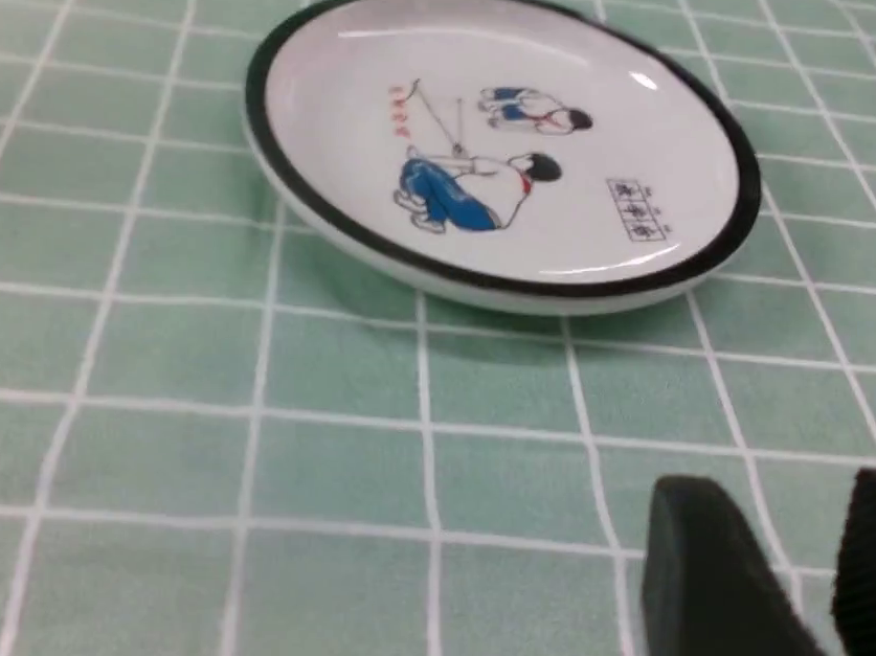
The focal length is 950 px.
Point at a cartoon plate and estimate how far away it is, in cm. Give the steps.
Pixel: (498, 150)
Edges: (245, 100), (759, 203)
Apparent span = sqrt((759 - 245)^2 + (203 - 100)^2) = 524 px
True span ≈ 18.5 cm
Depth = focal length * true span / apparent span = 950 * 18.5 / 524 = 33.5 cm
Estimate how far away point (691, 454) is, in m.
0.282
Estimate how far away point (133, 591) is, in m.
0.222
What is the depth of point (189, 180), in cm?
33.0
